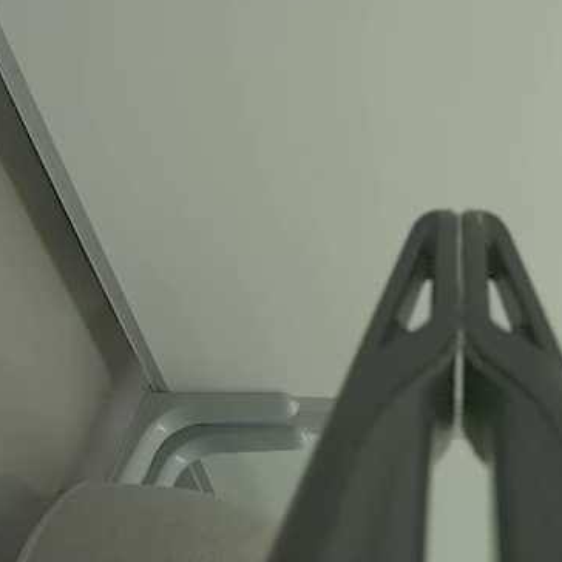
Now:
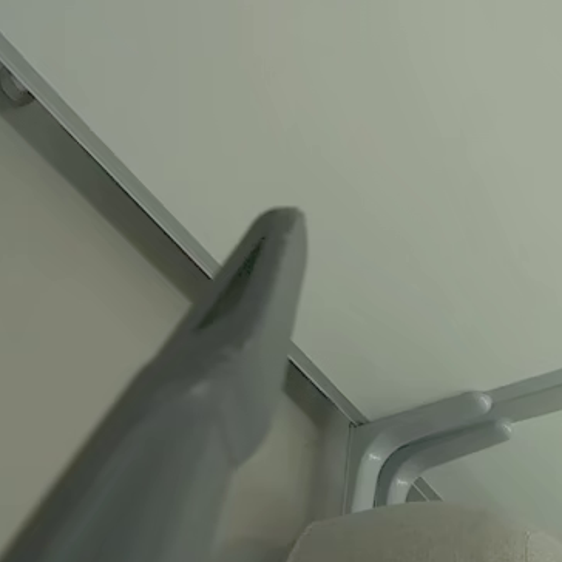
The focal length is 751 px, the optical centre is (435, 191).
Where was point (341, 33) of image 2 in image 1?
[293, 24]
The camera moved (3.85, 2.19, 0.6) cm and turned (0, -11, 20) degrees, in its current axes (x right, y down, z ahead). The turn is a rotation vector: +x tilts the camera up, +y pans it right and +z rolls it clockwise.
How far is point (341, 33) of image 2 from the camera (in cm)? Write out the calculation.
Match in image 1: (293, 24)
Lens distortion: small
Corrected for the turn = (293, 24) rotated by (0, 11, -20) degrees = (389, 61)
Parallax in x = 389 − 341 = 48 px
Pixels from centre = 389 − 435 = -46 px
Depth = (focal length × move right − pixels from centre × move ahead) ÷ parallax = (751 × 3.85 − (-46) × 0.6) ÷ 48 = (2891.35 − (-27.6)) ÷ 48 = 2918.95 ÷ 48 = 60.8 cm
